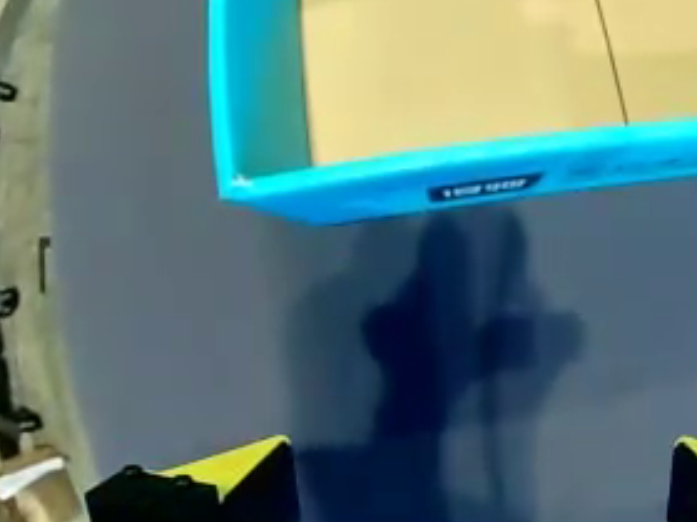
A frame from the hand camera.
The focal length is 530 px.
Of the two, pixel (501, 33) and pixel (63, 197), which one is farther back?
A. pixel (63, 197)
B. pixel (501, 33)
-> A. pixel (63, 197)
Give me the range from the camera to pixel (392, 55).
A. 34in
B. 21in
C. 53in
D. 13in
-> D. 13in
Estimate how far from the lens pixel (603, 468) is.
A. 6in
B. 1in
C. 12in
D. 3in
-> C. 12in
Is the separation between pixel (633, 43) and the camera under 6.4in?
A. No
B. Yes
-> A. No
